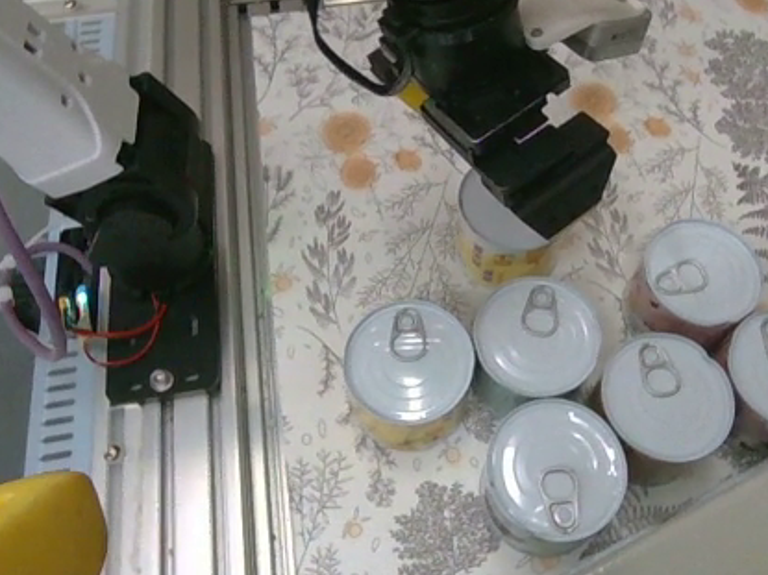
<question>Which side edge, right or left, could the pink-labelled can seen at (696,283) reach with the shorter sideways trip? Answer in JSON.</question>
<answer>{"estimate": "right"}</answer>
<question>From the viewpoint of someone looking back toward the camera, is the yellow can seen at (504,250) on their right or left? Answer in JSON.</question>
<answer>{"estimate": "left"}</answer>
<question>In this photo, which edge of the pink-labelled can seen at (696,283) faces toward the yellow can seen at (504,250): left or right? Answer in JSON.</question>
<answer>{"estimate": "left"}</answer>
